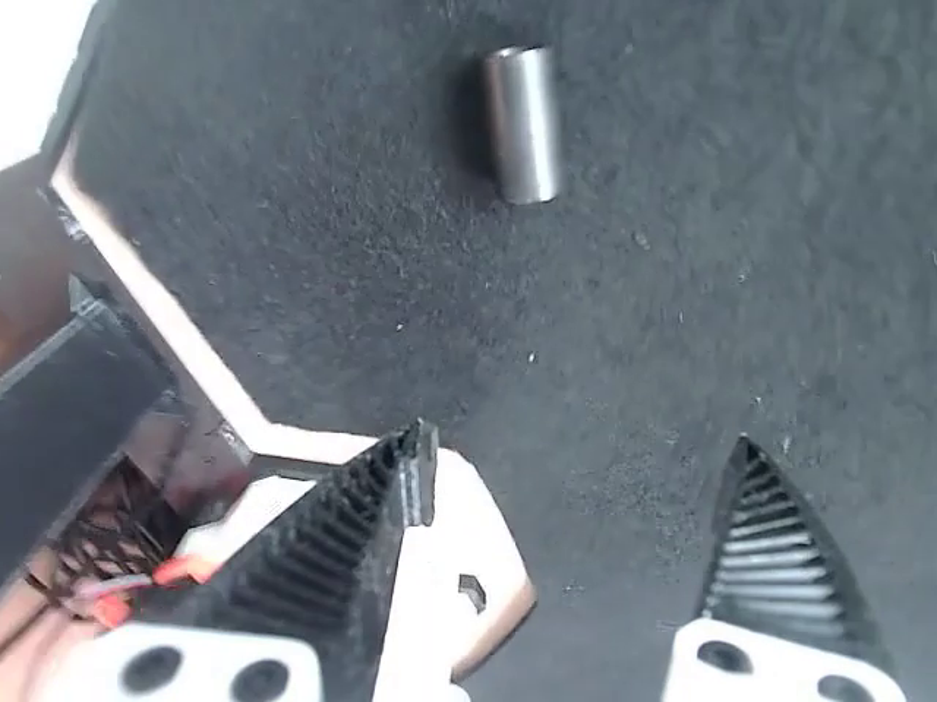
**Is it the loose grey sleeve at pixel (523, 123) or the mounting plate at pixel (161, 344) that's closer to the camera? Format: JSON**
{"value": "loose grey sleeve"}

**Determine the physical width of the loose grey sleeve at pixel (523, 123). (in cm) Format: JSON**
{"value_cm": 1.8}

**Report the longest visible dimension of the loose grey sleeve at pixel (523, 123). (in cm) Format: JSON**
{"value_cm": 3.8}

